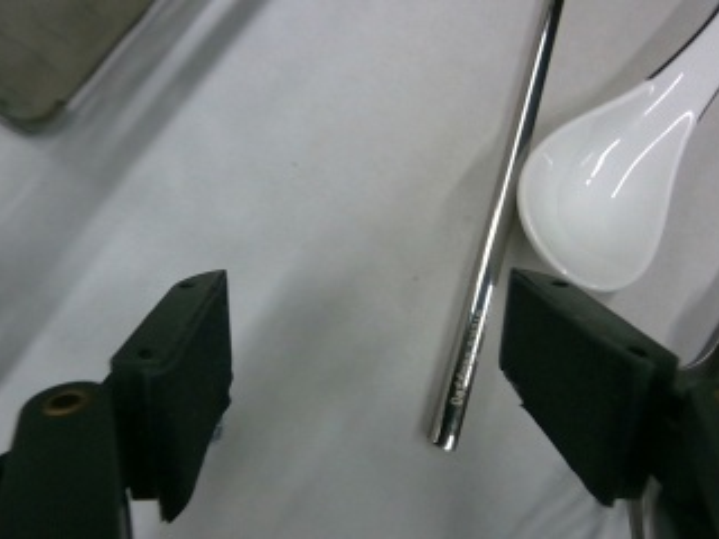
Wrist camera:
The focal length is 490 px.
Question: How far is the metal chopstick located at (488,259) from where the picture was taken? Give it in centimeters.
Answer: 14.4 centimeters

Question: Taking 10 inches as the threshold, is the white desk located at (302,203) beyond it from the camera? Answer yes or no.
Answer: no

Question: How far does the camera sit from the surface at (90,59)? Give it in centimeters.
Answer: 12.7 centimeters

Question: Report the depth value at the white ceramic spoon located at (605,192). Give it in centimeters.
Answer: 13.9 centimeters

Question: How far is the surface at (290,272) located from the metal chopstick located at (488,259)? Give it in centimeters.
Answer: 5.7 centimeters

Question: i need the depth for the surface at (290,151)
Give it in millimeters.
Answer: 139 millimeters

